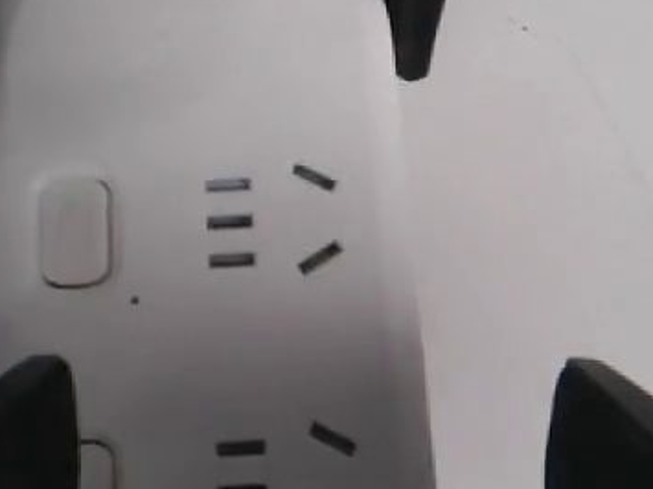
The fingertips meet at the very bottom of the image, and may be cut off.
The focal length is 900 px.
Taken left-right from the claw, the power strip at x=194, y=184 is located 2 cm left.
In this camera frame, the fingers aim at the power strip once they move up.
